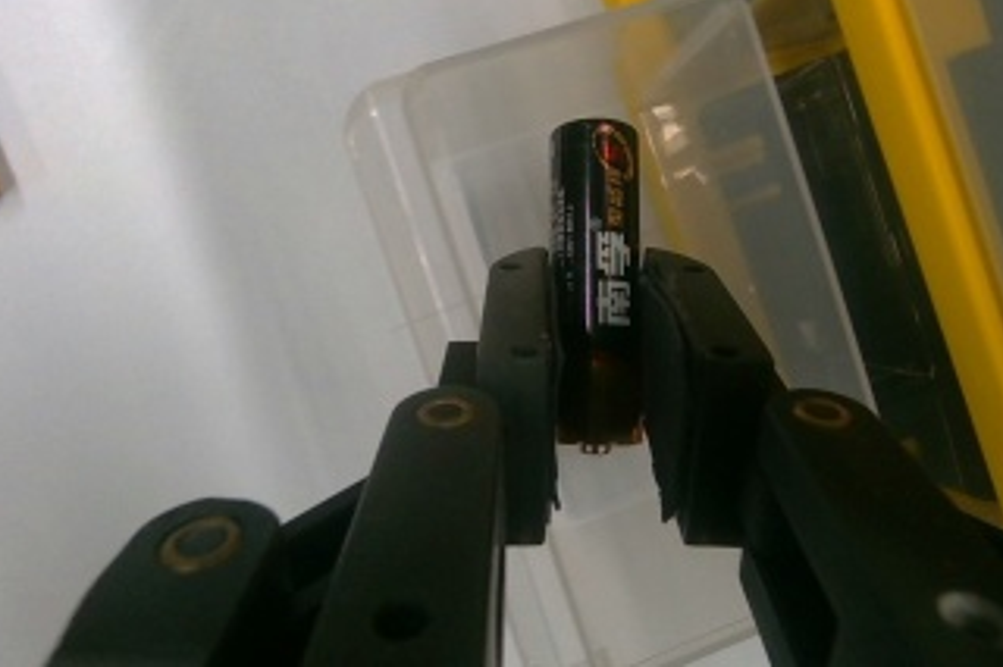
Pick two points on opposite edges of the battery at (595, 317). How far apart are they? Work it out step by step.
Physical span ≈ 5.0 cm
Endpoints: (595, 120), (595, 449)
Apparent span = 449 − 120 = 329 px
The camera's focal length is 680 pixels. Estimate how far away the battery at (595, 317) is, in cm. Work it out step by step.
Distance from the camera = focal length × physical span / apparent span = 680 × 5.0 / 329 = 10.3 cm
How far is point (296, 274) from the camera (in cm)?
21.5
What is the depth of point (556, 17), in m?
0.227
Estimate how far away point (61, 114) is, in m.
0.205
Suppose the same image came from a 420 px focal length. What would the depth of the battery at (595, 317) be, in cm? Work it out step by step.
Distance from the camera = focal length × physical span / apparent span = 420 × 5.0 / 329 = 6.4 cm
